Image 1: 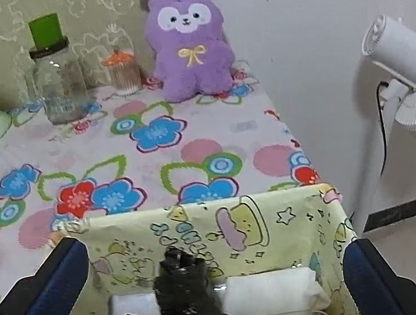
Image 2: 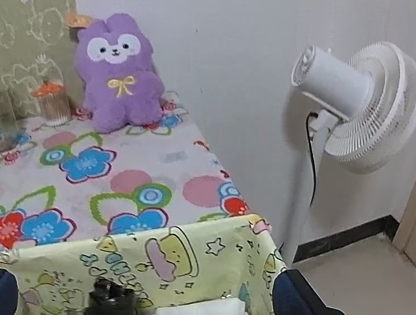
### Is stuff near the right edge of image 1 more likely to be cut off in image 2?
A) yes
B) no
B)

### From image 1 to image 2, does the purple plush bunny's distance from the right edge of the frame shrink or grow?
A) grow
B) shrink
A)

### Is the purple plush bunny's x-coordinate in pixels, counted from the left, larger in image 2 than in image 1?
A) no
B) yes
A)

